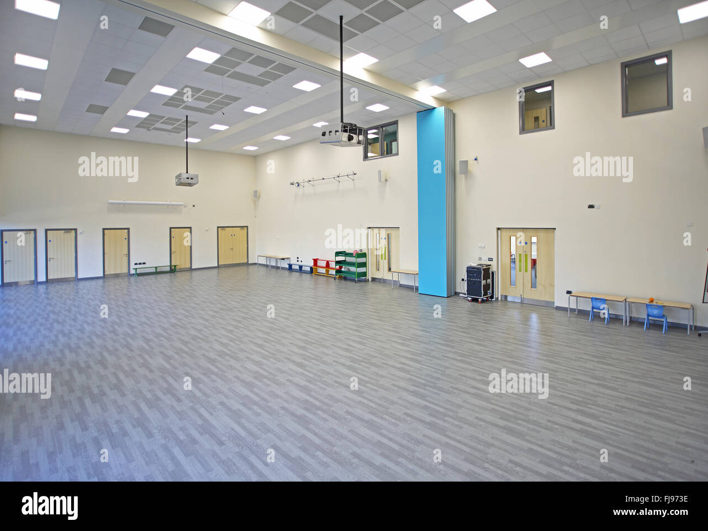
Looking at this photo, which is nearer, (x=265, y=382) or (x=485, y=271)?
(x=265, y=382)

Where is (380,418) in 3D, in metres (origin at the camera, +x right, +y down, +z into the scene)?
(0.26, 1.46, 3.70)

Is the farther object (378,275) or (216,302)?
(378,275)

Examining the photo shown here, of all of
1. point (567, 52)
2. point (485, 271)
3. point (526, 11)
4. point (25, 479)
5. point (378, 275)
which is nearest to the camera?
point (25, 479)

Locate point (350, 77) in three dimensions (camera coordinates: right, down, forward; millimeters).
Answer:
(-62, -3608, 7427)

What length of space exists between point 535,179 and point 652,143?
2108 mm

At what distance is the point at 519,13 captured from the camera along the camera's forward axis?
225 inches

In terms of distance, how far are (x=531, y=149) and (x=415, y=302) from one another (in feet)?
14.1

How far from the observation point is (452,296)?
9931mm

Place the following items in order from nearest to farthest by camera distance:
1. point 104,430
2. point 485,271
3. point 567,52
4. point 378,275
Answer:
point 104,430 < point 567,52 < point 485,271 < point 378,275

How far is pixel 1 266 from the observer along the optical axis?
11.8 meters

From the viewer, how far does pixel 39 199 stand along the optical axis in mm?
12439

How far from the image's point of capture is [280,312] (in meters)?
8.28

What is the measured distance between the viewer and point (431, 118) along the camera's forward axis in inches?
386

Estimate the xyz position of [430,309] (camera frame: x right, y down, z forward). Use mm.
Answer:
(1696, 973, 8605)

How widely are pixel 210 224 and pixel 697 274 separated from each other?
620 inches

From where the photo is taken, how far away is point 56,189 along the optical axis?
12.7 m

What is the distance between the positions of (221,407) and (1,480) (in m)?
1.67

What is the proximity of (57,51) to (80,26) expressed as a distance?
1299 mm

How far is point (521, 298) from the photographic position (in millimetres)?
9076

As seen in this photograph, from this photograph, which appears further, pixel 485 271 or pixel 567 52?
pixel 485 271

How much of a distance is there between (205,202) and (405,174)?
9.29 metres
